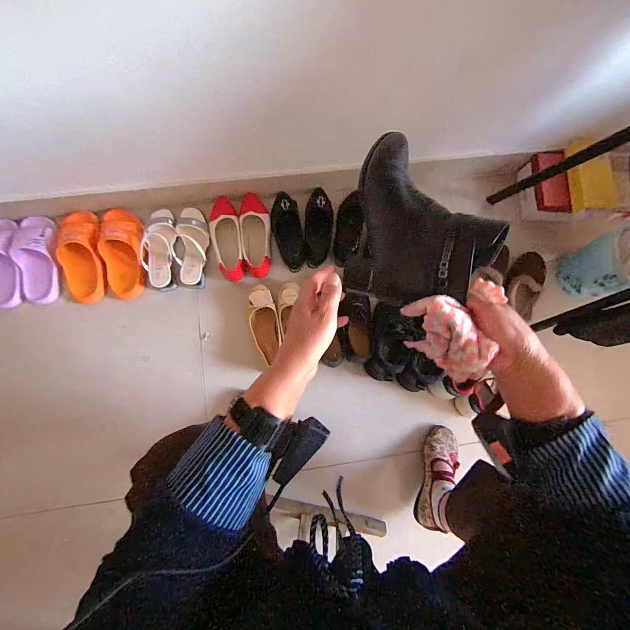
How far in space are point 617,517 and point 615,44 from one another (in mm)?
913

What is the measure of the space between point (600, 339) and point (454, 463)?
43.8cm

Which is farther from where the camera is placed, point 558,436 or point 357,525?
point 357,525

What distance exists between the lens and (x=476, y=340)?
32.8 cm

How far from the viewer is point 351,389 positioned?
0.832 m

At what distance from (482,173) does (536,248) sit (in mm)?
279

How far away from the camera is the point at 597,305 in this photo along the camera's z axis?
66.7 centimetres

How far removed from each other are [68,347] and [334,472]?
797 mm

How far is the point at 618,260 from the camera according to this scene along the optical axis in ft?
2.355

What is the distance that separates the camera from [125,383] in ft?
2.637

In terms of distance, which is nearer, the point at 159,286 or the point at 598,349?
the point at 159,286

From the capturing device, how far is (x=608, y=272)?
74.3 centimetres

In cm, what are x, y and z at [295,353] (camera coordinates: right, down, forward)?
(-2.1, 4.0, 31.8)

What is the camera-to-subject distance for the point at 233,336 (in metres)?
0.870

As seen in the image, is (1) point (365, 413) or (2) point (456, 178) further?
(2) point (456, 178)

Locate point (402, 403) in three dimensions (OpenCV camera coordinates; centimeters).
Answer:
(23.5, 23.7, 80.7)

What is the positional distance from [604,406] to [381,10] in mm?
1739

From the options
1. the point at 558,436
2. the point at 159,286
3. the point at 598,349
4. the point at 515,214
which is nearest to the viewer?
the point at 558,436

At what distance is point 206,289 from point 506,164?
0.951m

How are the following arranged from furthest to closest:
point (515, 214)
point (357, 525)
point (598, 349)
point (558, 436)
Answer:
point (598, 349) > point (515, 214) > point (357, 525) > point (558, 436)

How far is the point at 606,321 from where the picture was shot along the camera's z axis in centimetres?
65.7

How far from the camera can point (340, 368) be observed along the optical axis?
832mm

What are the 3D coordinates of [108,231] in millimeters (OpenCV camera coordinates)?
(-545, -220, 797)
